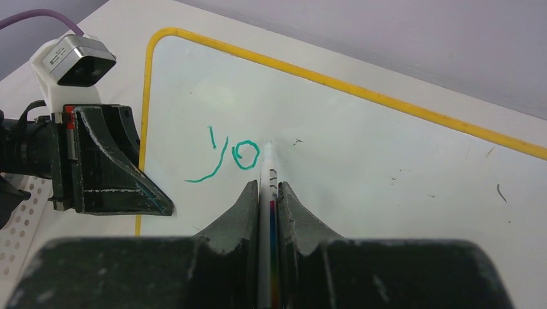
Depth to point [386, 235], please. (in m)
0.204 m
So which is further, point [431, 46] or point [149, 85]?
point [431, 46]
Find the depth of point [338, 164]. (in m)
0.200 m
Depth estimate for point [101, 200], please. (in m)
0.259 m
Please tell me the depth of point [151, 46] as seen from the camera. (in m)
0.217 m
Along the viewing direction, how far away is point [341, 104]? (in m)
0.187 m
